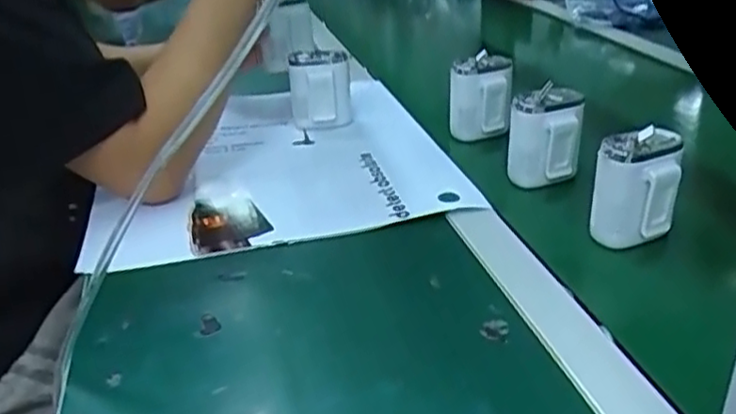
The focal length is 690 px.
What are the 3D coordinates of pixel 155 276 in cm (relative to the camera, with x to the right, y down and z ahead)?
(-16.9, 5.5, 54.6)

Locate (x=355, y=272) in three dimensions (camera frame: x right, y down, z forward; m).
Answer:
(-0.010, 0.049, 0.515)

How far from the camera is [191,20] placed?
603 millimetres

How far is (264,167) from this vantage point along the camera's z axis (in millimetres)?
731

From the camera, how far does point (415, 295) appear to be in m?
0.480

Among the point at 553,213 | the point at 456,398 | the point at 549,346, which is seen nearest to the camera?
the point at 456,398

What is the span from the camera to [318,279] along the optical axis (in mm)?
508

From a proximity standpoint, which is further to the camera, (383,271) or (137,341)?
(383,271)

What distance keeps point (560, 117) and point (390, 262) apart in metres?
0.212

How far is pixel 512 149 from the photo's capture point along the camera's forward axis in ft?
2.081

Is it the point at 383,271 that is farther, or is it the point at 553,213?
the point at 553,213

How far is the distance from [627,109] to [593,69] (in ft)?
0.385

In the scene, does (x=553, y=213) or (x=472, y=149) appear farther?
(x=472, y=149)

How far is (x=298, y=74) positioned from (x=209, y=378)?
1.289 ft

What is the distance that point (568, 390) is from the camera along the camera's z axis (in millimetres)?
403

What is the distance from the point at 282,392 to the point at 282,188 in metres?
0.389

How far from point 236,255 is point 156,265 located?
64 mm

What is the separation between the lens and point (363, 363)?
425 millimetres

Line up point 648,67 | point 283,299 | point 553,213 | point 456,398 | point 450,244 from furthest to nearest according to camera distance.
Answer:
point 648,67 → point 553,213 → point 450,244 → point 283,299 → point 456,398

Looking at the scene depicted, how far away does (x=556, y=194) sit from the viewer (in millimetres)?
638

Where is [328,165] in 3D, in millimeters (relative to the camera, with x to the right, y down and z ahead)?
(-45, -49, 800)

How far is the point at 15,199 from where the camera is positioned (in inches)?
25.39

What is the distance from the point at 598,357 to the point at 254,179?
1.375ft
